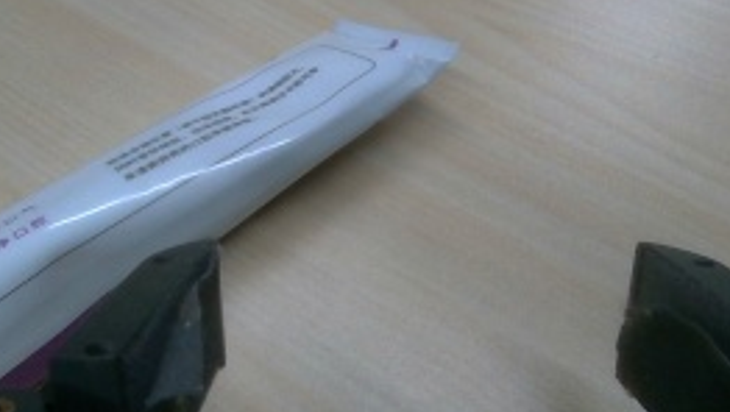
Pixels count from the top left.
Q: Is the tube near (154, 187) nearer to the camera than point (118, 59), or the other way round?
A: tube near (154, 187)
